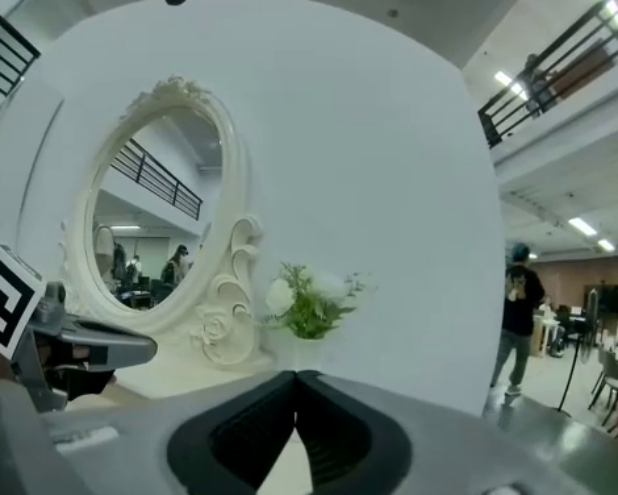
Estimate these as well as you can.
Ranking the point at (329, 99) and the point at (211, 240) by depth, the farther comes out as the point at (329, 99).
The distance of the point at (211, 240) from the point at (463, 361) is about 0.713 meters.
From the viewpoint of this photo, the point at (267, 177) is 0.446 meters away.
The point at (217, 128) sits 0.414 meters from the camera.
The point at (368, 279) lies at a distance from the point at (217, 128) of about 0.497 meters.
Along the camera's viewing axis, the point at (368, 279) is 0.431 meters out.
